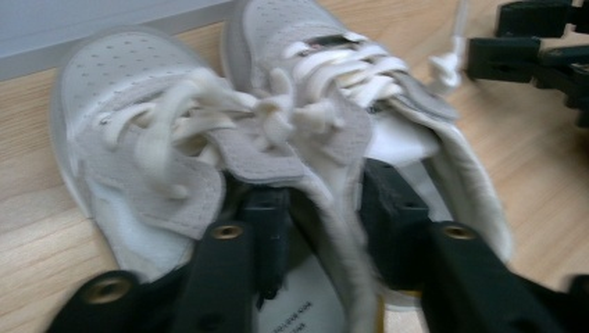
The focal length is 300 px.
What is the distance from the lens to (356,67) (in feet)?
0.339

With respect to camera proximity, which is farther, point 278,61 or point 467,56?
point 467,56

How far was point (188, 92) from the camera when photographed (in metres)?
0.089

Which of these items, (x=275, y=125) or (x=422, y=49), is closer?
(x=275, y=125)

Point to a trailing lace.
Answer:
(454, 47)

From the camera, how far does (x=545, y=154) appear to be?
0.193 metres

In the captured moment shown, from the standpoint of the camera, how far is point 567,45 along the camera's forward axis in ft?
0.778

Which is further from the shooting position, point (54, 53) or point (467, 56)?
point (467, 56)

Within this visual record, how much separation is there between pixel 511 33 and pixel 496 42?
5.0 cm

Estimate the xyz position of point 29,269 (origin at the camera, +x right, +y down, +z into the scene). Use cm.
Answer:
(-10.3, 4.0, 11.6)

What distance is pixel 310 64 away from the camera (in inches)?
3.95

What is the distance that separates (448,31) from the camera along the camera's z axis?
0.702 ft

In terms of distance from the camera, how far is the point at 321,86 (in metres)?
0.098

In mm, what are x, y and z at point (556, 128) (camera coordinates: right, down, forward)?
(178, -26, 203)

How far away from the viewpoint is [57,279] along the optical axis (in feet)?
0.385

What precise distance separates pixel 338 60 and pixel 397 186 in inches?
1.97

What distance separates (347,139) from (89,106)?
3.18 inches

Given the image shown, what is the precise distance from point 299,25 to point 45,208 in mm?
129
